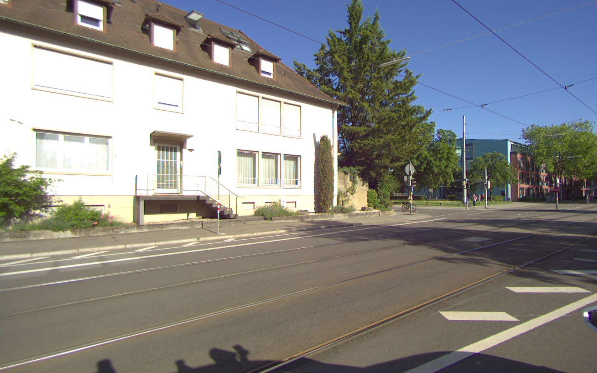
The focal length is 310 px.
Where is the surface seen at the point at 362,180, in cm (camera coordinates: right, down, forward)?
(498, -66, 2470)

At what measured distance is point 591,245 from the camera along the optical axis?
8580 mm

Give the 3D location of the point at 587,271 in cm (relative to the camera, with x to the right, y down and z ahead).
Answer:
(536, 150, 573)

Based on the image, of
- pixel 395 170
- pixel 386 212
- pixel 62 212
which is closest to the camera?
pixel 62 212

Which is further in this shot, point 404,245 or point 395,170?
point 395,170

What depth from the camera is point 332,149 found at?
70.4 feet

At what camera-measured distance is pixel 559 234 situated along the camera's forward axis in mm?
10458

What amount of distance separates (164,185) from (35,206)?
4.80m

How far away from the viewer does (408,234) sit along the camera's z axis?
10.8m

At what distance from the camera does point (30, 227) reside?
10.3 m

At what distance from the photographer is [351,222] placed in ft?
53.9

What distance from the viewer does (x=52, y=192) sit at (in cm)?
1198

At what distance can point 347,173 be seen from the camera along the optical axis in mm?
23742

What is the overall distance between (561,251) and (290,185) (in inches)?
541

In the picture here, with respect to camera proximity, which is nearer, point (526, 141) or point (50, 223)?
point (50, 223)

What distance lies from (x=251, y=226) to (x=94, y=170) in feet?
23.0

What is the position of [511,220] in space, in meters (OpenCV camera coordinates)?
(10.97, 1.59, 15.98)

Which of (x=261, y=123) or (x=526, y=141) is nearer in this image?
(x=261, y=123)

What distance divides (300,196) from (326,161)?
273cm

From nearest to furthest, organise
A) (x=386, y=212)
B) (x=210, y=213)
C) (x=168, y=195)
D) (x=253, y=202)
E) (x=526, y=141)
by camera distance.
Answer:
(x=168, y=195) → (x=210, y=213) → (x=253, y=202) → (x=386, y=212) → (x=526, y=141)

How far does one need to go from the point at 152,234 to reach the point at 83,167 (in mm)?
4517

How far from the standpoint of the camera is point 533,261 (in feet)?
21.3

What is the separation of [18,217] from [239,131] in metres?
9.95
